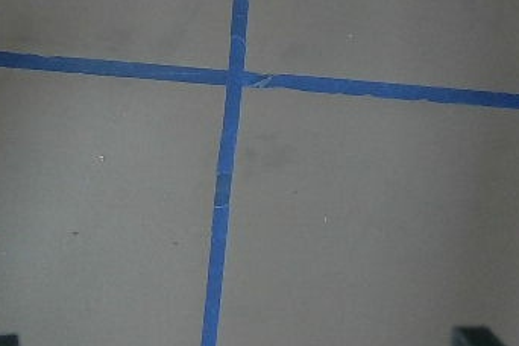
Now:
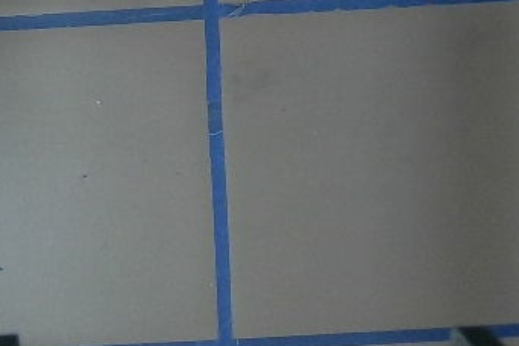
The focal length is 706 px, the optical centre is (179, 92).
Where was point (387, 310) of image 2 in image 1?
out of view
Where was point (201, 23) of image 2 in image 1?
[222, 89]
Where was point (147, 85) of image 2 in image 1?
[157, 147]
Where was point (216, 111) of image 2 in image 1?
[225, 184]
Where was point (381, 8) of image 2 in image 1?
[413, 100]
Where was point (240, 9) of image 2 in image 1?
[266, 81]
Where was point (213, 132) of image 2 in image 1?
[218, 205]
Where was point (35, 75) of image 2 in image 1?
[38, 119]
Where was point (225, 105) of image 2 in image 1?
[235, 178]
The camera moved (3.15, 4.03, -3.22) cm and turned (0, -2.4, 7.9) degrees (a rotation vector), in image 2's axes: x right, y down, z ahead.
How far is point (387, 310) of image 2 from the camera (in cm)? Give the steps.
Match in image 1: out of view, so can't triangulate
Estimated depth ≈ 50.6 cm
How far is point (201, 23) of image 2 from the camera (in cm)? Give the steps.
Match in image 1: (222, 89)
Lens distortion: small
Corrected for the turn = (222, 89) rotated by (0, 2.4, -7.9) degrees = (251, 81)
Disparity in y = 81 - 23 = 58 px
Pixels from centre = 81 - 92 = -11 px
Depth = (focal length × move down - pixels from centre × move ahead) / disparity = (706 × 4.03 - (-11) × (-3.22)) / 58 = (2845.18 - 35.42) / 58 = 2809.76 / 58 = 48.4 cm
